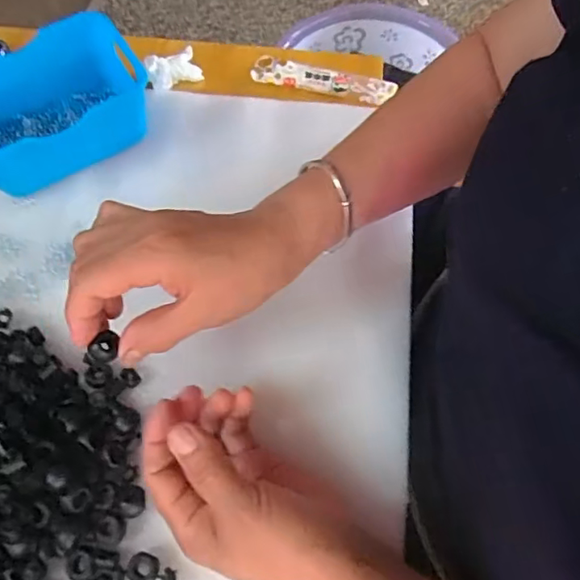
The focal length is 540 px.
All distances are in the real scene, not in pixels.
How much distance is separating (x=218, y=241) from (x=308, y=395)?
0.462 ft

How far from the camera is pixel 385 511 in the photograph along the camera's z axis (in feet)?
1.127

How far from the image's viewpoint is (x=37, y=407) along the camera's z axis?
1.130ft

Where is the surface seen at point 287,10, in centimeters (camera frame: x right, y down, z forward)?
(-0.6, -65.8, 123.5)

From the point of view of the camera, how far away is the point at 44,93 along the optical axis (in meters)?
0.450

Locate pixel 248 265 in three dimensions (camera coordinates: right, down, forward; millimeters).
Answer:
(-22, -13, 295)

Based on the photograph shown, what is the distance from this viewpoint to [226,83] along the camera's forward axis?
1.634 ft

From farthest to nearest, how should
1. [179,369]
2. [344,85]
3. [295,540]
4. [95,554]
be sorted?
[344,85] → [179,369] → [95,554] → [295,540]

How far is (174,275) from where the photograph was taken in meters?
0.281

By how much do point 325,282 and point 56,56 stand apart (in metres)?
0.284

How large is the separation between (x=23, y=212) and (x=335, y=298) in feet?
0.834

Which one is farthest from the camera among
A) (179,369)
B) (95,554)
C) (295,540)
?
(179,369)

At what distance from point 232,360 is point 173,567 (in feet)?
0.412

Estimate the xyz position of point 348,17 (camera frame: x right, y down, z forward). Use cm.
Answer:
(9.0, -41.8, 80.5)

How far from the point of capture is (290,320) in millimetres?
389

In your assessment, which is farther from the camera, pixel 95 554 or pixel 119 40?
pixel 119 40

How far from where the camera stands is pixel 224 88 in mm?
499

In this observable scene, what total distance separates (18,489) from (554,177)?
378mm

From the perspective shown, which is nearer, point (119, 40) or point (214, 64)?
point (119, 40)

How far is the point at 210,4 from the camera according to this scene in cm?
123.7

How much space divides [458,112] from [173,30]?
105.5 cm

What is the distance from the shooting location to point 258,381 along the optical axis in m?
0.375

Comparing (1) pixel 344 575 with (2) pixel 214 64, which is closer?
(1) pixel 344 575
